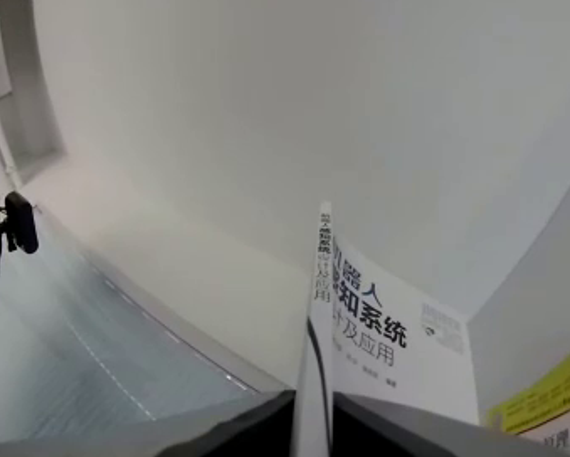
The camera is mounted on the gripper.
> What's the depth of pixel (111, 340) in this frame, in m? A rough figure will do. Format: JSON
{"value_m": 0.48}
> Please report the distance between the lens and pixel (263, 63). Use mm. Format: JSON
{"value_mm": 365}
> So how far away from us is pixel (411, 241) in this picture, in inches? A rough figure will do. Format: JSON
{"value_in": 16}
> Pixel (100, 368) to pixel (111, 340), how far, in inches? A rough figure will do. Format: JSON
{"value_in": 3}
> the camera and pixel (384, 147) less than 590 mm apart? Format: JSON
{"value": true}
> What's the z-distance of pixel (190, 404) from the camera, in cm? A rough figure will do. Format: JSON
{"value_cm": 40}
